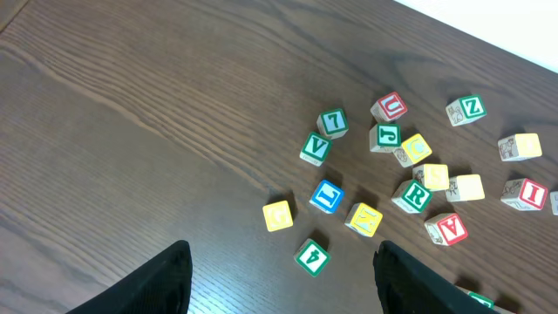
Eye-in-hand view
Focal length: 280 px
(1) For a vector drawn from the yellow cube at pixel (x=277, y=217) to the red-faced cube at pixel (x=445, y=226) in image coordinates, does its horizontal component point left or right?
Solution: right
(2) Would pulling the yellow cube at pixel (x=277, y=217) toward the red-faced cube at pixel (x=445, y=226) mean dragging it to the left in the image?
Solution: no
